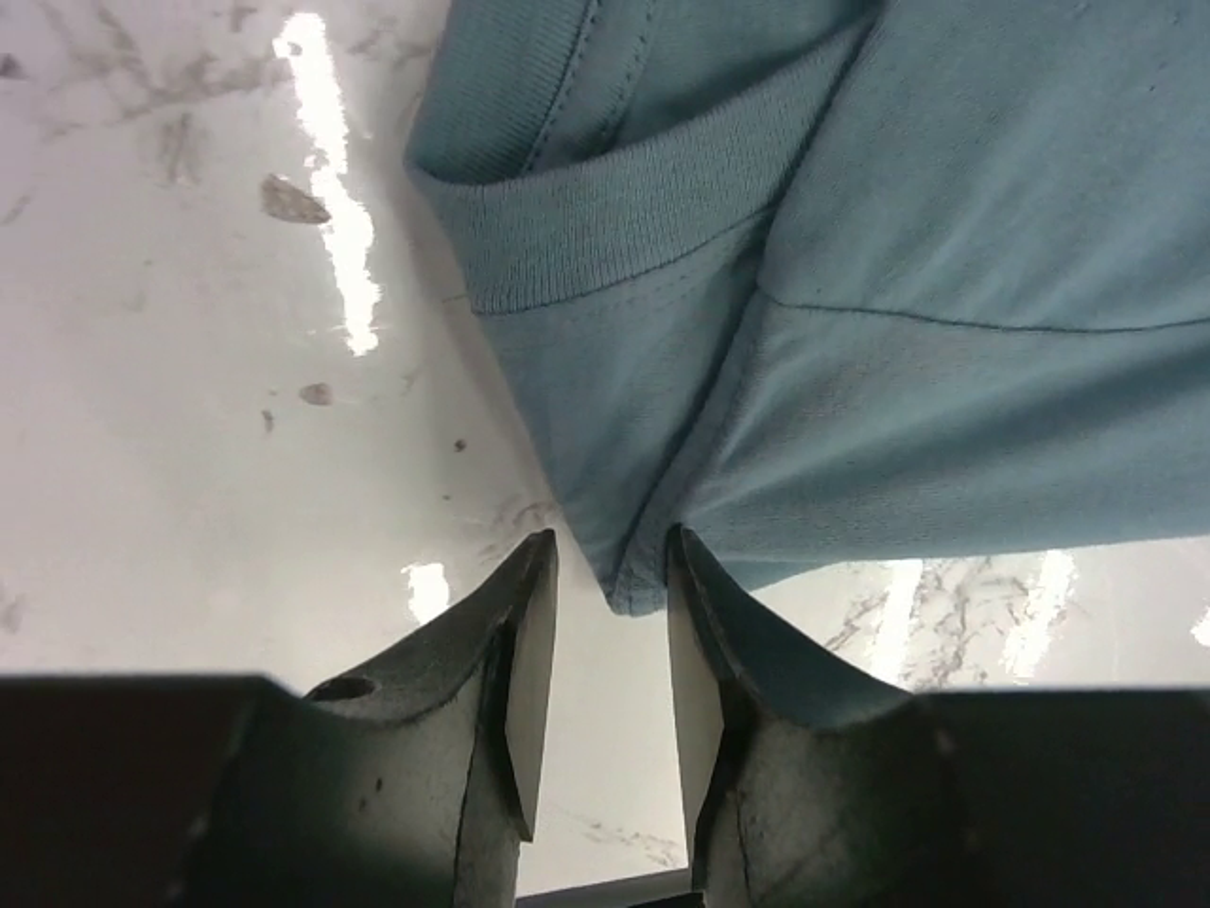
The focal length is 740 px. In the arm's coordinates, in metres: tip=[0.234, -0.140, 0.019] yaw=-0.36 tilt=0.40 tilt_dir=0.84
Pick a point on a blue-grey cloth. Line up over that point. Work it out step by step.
Blue-grey cloth: at (838, 279)
Where the gripper would land: (602, 529)
Gap right in the picture ≈ 0.043 m
Gap up in the picture ≈ 0.053 m
Picture right, in the arm's axes = (cos(yaw), sin(yaw)) = (cos(-0.36), sin(-0.36)) = (0.936, -0.352)
Picture up, in the arm's axes = (-sin(yaw), cos(yaw)) = (0.352, 0.936)
Move = gap right · picture right + gap up · picture up = 0.043 · (0.936, -0.352) + 0.053 · (0.352, 0.936) = (0.059, 0.034) m
Goal = tip + move = (0.234, -0.140) + (0.059, 0.034) = (0.293, -0.106) m
Length of the move = √(0.059² + 0.034²) = 0.068 m
Lined up before moving (within 0.02 m)? 0.068 ≥ 0.02, so no
